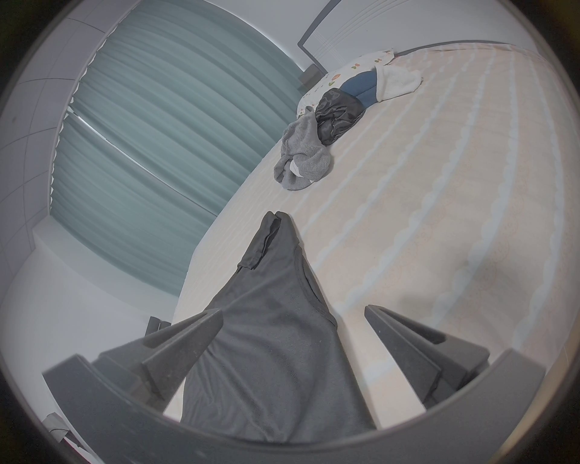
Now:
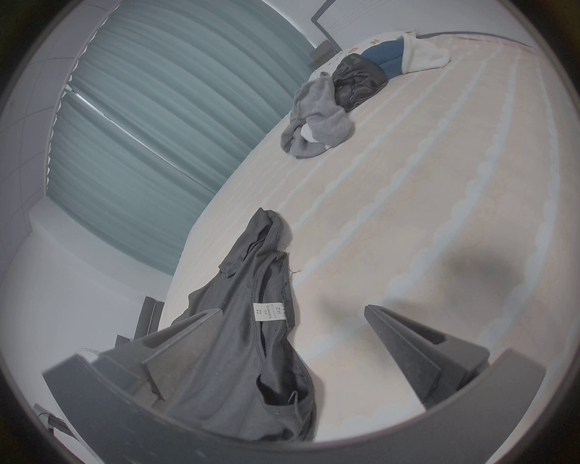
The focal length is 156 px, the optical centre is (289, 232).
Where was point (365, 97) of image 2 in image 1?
[344, 129]
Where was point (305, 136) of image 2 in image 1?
[293, 171]
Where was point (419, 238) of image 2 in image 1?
[370, 259]
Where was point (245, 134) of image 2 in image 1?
[242, 158]
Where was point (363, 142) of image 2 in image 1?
[338, 178]
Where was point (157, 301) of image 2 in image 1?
[162, 321]
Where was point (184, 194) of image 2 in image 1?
[187, 217]
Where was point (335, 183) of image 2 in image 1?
[316, 215]
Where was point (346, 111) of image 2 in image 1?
[328, 145]
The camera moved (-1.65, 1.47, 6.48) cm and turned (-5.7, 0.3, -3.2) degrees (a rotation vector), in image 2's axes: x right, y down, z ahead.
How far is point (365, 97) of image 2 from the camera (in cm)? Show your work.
Same point in image 1: (344, 129)
Lens distortion: too large to triangulate
Depth ≈ 28.2 cm
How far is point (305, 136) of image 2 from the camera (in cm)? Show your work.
Same point in image 1: (293, 171)
Lens distortion: too large to triangulate
Depth ≈ 31.5 cm
